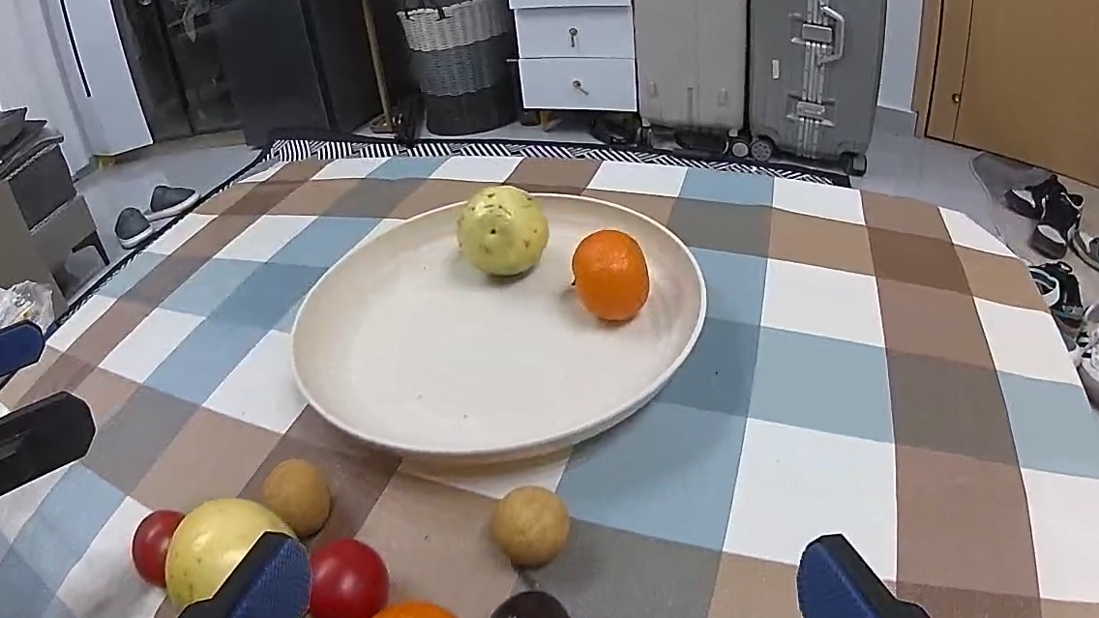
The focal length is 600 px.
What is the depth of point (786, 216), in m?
0.382
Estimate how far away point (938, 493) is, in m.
0.208
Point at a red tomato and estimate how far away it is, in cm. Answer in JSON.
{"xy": [345, 569], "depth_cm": 18.4}
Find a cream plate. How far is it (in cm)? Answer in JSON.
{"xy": [421, 355], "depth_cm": 29.9}
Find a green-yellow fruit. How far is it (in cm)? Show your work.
Position in the image: (502, 228)
Endpoints: (458, 231), (548, 231)
Size in pixels = 548 - 458 = 90 px
Physical size ≈ 5.0 cm
Distance = focal length · physical size / size in pixels = 600 · 5.0 / 90 = 33.3 cm
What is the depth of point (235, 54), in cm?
183.1
